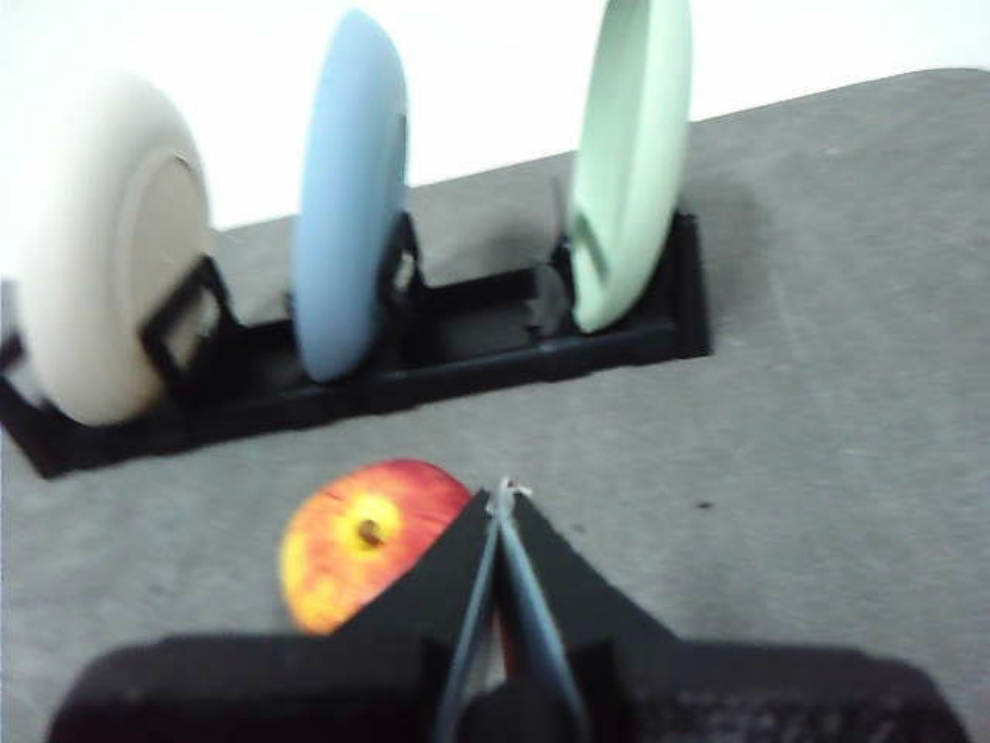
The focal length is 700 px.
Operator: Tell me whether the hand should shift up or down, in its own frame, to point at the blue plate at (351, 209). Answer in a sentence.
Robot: It's up.
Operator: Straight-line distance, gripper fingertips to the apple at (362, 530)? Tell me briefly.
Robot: 11.3 cm from the fingertips.
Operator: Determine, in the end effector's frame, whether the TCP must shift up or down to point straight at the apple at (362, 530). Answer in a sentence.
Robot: Move the gripper down.
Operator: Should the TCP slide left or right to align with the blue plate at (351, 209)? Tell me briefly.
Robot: Left for the blue plate at (351, 209).
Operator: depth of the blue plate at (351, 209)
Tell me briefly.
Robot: Maybe 31.2 cm.
